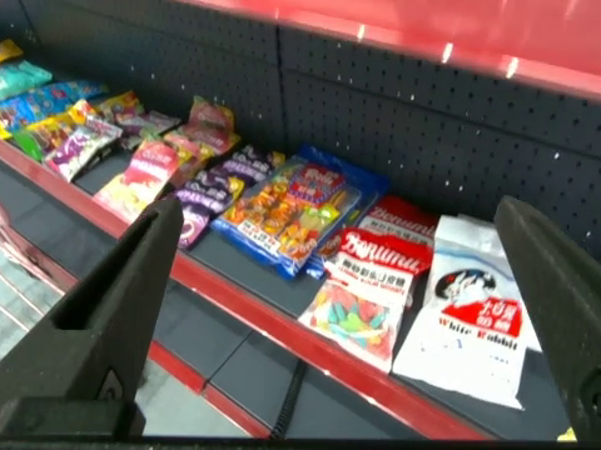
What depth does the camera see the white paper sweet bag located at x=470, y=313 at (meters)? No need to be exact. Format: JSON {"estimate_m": 0.49}
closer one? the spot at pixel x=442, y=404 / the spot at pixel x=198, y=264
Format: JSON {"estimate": "spot at pixel x=442, y=404"}
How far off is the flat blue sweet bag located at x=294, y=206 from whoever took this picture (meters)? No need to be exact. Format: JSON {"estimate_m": 0.64}
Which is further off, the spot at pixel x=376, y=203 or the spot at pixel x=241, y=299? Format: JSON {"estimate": "spot at pixel x=376, y=203"}
